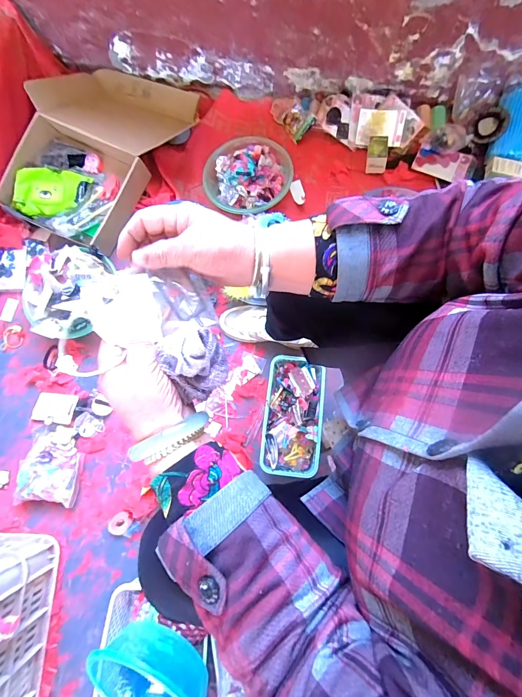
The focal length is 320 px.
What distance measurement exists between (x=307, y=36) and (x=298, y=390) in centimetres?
92.5

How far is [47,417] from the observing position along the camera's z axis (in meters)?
0.784

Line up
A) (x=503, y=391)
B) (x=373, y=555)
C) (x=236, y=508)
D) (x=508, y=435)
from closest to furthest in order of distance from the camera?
(x=508, y=435), (x=503, y=391), (x=373, y=555), (x=236, y=508)

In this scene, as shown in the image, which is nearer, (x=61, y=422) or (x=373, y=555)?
(x=373, y=555)

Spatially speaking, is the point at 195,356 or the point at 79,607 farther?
the point at 79,607

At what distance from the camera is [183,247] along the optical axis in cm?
27.2

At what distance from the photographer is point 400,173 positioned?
0.924 m

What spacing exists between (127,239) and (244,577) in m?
0.293

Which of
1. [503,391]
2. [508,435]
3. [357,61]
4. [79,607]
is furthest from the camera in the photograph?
[357,61]

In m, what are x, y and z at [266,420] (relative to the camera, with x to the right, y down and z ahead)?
(0.013, 0.168, 0.751)

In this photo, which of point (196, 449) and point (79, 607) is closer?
point (196, 449)

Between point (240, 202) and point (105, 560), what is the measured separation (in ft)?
3.069

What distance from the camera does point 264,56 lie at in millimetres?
934

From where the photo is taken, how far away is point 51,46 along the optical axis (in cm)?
101.7

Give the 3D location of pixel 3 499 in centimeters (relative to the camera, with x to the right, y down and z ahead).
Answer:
(-60.5, 35.5, 75.8)

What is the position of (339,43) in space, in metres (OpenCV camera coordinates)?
(0.206, -0.802, 0.866)

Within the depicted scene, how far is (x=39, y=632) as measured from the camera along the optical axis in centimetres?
66.9

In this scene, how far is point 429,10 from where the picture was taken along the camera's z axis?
75.9cm

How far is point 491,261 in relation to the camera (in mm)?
240

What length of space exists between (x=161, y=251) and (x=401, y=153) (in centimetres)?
94.9

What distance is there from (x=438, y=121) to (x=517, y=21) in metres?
0.231

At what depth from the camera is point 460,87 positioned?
872mm

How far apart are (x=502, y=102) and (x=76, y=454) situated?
4.615ft
